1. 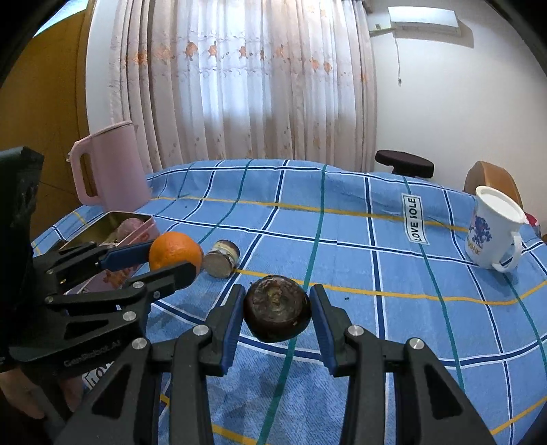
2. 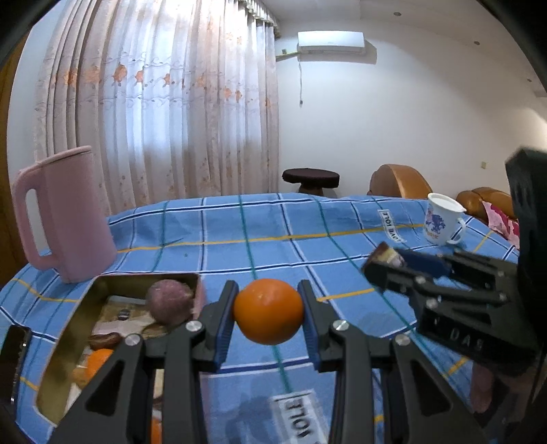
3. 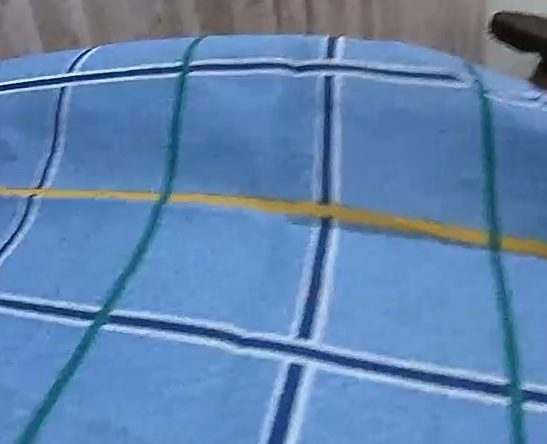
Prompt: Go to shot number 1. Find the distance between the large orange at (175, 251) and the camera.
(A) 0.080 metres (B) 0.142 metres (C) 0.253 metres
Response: B

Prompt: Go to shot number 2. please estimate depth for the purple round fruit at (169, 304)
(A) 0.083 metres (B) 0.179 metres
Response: B

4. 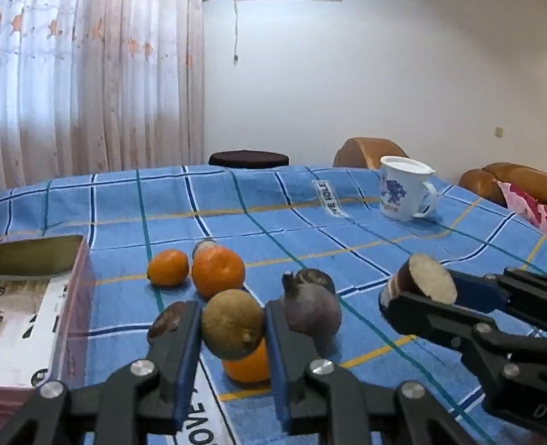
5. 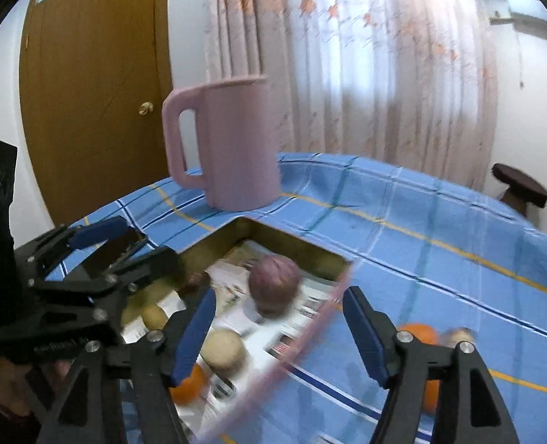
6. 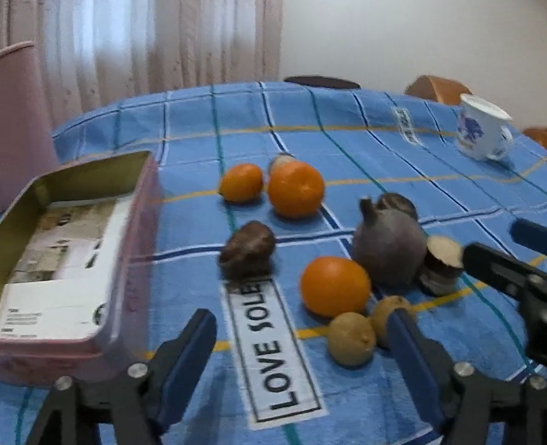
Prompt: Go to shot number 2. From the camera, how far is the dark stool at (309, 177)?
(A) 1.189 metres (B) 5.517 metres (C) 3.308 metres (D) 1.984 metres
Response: D

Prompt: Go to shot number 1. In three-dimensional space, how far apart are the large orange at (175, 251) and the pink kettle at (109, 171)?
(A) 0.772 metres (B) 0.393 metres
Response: B

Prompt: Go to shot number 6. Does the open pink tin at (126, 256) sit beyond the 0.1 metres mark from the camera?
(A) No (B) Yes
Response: B

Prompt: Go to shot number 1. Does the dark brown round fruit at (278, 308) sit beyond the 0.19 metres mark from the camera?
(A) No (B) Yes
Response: A

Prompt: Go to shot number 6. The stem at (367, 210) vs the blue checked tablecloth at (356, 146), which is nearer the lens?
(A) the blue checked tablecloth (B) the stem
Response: B

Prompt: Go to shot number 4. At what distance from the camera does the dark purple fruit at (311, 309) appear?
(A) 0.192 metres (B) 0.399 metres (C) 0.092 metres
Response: A

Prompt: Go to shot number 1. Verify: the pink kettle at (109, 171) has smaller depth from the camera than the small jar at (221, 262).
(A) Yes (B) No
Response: B

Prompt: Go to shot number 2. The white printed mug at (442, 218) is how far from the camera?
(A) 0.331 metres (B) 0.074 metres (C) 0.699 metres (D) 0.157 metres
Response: A

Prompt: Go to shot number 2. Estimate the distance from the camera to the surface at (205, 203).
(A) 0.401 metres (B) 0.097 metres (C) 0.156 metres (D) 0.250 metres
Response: A

